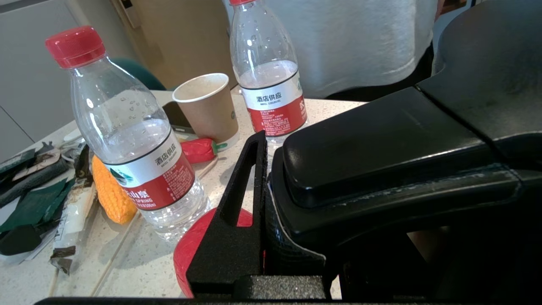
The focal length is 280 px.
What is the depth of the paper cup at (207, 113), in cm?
38.7
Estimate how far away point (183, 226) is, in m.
0.272
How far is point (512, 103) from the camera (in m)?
0.065
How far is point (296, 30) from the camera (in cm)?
46.0
